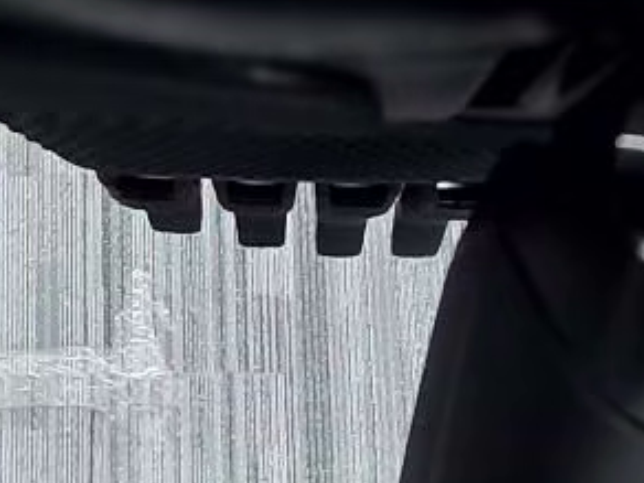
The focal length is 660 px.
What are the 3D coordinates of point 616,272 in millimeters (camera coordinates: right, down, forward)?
(17, 2, 38)

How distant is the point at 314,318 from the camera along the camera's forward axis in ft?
2.171

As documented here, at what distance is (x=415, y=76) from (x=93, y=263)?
597mm

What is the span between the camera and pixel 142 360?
596 mm

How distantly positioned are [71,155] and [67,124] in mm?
23

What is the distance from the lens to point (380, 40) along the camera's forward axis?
4.6 cm

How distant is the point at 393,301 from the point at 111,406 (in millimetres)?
304

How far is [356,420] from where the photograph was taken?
0.650 meters

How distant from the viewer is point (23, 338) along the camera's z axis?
0.571 meters

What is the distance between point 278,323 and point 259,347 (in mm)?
32

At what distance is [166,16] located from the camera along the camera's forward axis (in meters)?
0.045

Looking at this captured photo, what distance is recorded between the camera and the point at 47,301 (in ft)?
1.919

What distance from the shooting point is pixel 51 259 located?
0.595 meters

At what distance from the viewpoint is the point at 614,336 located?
0.125ft

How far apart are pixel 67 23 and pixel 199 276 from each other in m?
0.599

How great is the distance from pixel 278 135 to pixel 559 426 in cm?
3.1

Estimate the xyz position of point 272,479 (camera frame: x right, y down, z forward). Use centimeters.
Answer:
(-4.8, 22.9, 60.7)

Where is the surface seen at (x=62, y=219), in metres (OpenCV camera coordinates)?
(-0.237, -0.019, 0.606)
